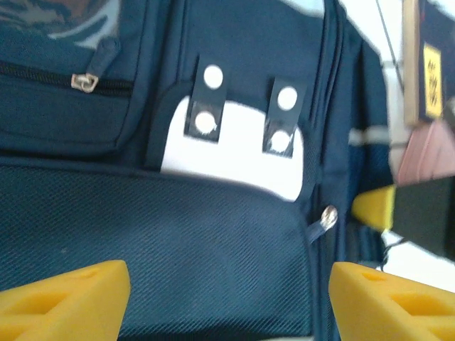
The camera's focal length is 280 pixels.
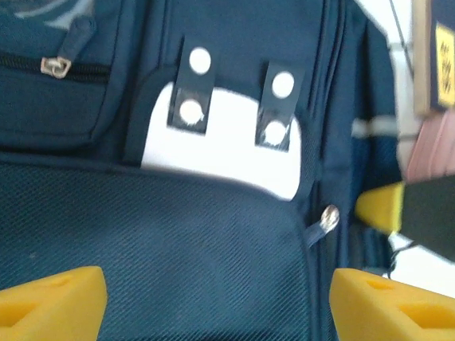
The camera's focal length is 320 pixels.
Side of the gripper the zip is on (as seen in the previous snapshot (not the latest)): left
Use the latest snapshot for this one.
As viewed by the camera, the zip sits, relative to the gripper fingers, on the left.
